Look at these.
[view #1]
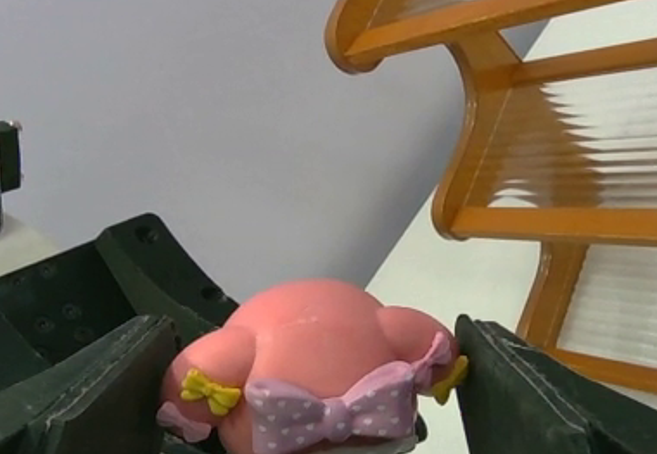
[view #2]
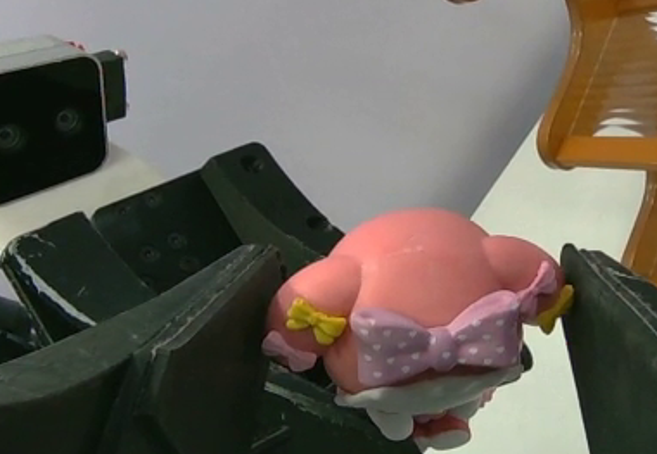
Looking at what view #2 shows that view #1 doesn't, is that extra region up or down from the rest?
down
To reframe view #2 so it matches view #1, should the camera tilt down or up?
up
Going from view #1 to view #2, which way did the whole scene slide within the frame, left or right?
right
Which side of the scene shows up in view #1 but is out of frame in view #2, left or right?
right
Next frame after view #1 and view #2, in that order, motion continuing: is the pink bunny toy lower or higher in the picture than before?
higher
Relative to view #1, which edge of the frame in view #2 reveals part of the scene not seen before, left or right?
left
